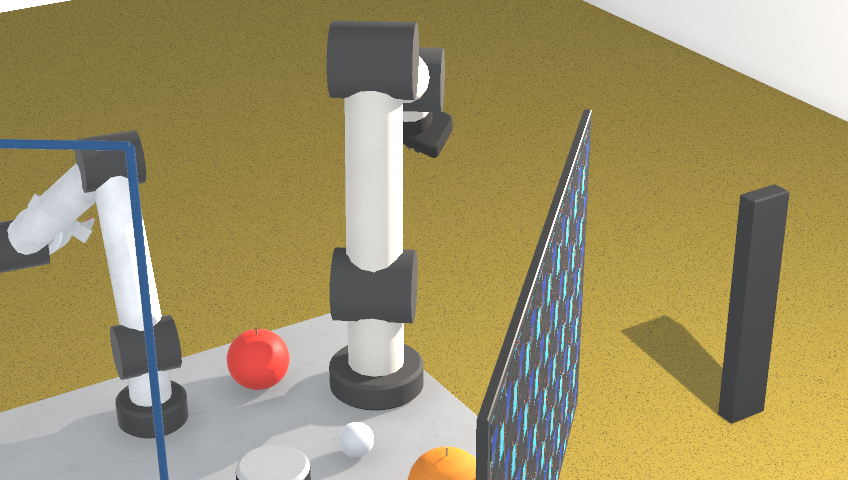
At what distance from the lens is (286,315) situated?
3.83 meters

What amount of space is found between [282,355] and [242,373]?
52 millimetres

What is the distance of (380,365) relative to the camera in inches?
69.04

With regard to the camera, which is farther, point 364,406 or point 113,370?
point 113,370

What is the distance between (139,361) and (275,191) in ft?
9.36

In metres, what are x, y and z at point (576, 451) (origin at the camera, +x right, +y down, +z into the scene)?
(0.338, 0.469, 3.287)

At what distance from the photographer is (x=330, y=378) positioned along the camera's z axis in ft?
5.84

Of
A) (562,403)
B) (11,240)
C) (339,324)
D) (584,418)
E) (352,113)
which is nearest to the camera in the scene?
(562,403)

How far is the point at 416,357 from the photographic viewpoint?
1.80m

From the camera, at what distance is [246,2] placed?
20.120ft

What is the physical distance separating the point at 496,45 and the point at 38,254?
397.8cm

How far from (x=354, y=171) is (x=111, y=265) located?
29.5 centimetres

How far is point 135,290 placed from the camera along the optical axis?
167.2 centimetres

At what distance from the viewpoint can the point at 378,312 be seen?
5.612 ft

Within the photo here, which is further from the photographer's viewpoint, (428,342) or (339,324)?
(428,342)

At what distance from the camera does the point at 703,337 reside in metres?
3.72

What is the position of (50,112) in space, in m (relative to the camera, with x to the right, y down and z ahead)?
(-1.278, -0.436, 5.074)
